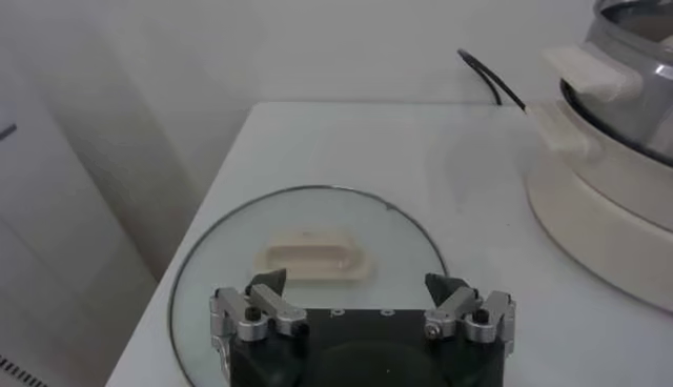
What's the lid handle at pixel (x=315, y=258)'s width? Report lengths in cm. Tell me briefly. The lid handle at pixel (x=315, y=258) measures 4.7 cm across.
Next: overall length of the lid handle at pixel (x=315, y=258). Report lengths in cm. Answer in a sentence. The longest visible dimension of the lid handle at pixel (x=315, y=258) is 11.1 cm.
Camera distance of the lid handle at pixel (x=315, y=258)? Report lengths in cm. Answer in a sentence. Seen from the camera, the lid handle at pixel (x=315, y=258) lies at a depth of 33.0 cm.
